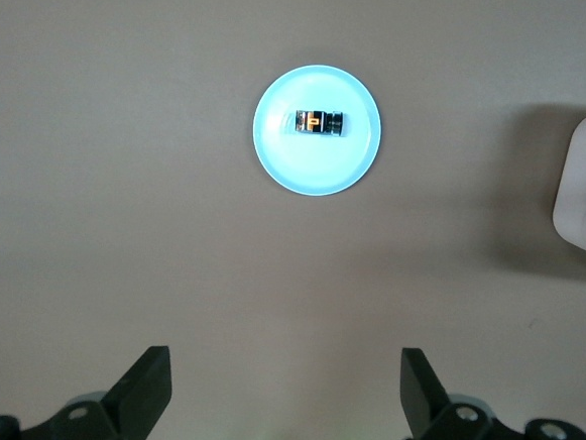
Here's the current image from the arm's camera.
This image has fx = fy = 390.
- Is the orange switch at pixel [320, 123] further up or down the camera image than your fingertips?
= up
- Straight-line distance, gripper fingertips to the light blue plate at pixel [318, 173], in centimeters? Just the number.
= 45
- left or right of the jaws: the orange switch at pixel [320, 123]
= right
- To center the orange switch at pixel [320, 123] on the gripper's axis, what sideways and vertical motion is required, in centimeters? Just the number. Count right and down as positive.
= [2, -16]
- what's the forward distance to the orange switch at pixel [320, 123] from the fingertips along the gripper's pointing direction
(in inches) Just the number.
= 16
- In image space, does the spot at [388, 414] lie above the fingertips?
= no
